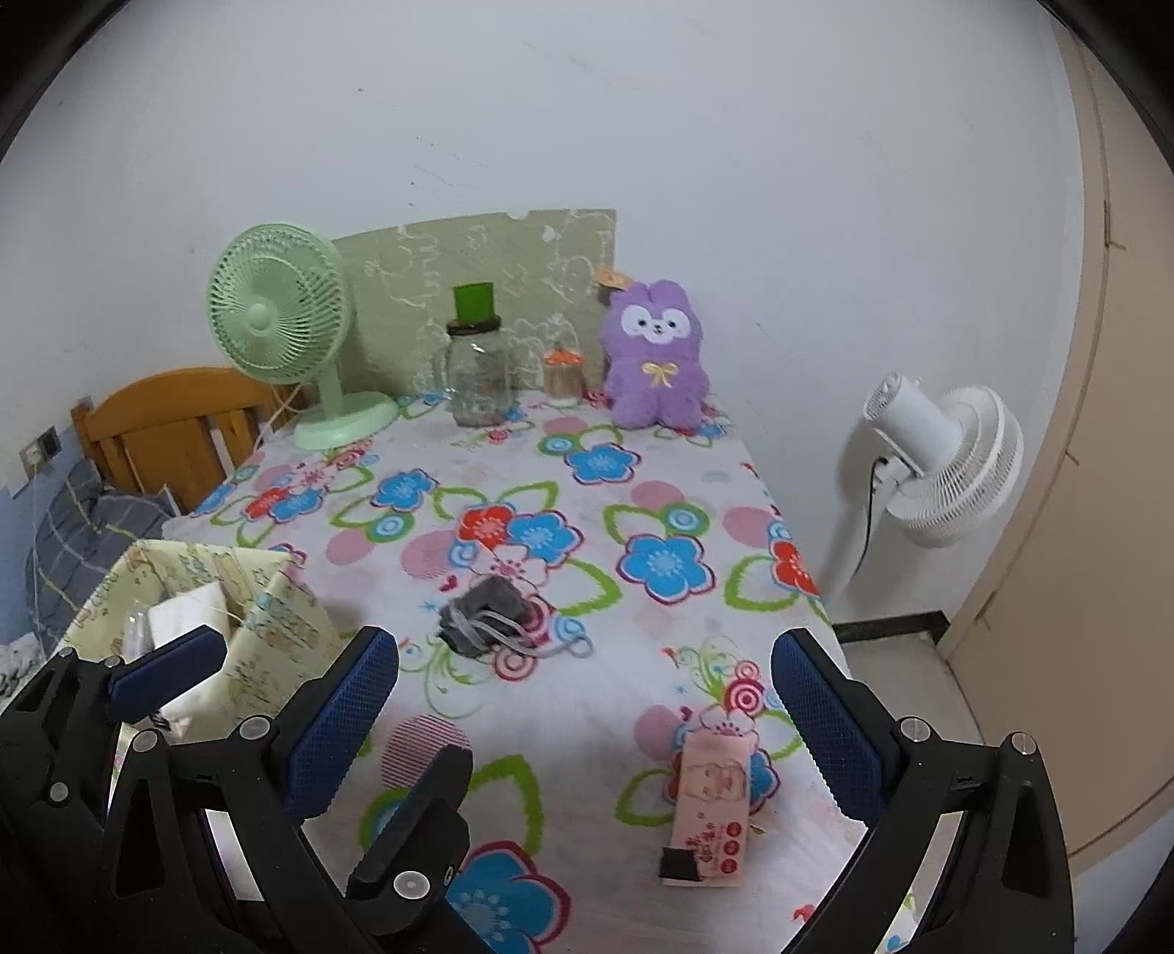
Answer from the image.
Held up as a printed transparency and seen from its printed side, which side of the purple plush toy at (657, 357) would the green fan at (283, 323) be on, right or left?
left
In a Cartesian frame with y pointing up over the image, would subtracting the y of the pink tissue pack at (716, 808) from the y of the small jar at (562, 371) give a negative or positive number?
positive
Which side of the small jar at (562, 371), right or left in the camera view, faces away from the white fan at (947, 456)?
left
Which side of the pink tissue pack at (716, 808) is the inner side, facing the green fan at (283, 323), in the image, right or left?
left
